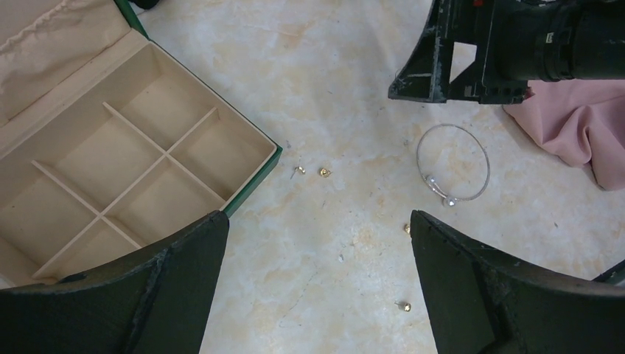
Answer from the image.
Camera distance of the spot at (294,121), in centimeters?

38.9 cm or so.

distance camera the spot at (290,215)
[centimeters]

I'd say 36.2 cm.

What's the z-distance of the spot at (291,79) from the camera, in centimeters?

The depth is 40.2 cm.

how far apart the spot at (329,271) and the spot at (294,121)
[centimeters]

approx 18.1 cm

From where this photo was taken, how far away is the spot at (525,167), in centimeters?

45.3 cm.

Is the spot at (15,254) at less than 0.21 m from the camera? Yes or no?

no

